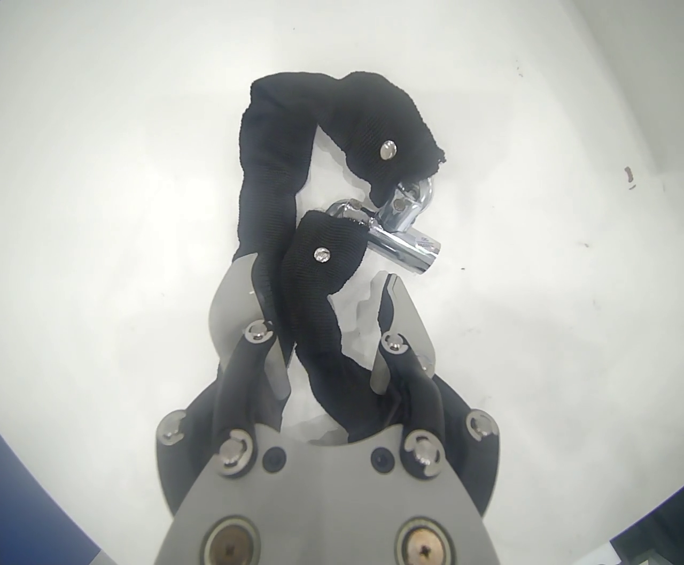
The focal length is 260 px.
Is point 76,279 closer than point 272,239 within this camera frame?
No

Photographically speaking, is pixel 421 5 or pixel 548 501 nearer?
pixel 421 5

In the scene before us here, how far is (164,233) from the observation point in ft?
0.504

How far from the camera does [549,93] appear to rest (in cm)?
12.0

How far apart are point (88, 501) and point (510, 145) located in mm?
414

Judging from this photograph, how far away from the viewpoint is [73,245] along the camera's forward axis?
16.1cm

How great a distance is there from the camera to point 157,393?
0.567ft

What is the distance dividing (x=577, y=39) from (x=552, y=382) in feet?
0.612

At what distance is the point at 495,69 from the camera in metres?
0.122

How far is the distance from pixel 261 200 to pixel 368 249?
0.062 meters

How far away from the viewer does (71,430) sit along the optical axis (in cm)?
18.9

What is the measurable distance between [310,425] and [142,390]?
12.1cm

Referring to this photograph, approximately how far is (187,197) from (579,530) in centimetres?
33.7

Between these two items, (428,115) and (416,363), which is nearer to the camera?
(416,363)

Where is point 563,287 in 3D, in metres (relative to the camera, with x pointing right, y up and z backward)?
(0.124, -0.003, -0.132)

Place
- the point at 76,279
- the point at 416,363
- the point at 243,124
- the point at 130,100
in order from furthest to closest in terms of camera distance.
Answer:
the point at 76,279, the point at 130,100, the point at 243,124, the point at 416,363

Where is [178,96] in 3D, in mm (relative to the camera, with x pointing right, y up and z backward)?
(-89, 107, -140)

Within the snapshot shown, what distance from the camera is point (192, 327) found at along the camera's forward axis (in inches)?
6.37

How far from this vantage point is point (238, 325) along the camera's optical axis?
0.087 m

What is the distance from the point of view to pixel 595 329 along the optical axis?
0.432 feet

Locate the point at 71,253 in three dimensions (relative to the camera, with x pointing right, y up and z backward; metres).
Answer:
(-0.177, 0.019, -0.163)

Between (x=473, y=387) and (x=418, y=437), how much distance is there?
10.3cm

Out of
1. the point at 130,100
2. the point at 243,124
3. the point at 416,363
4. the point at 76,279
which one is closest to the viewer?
the point at 416,363
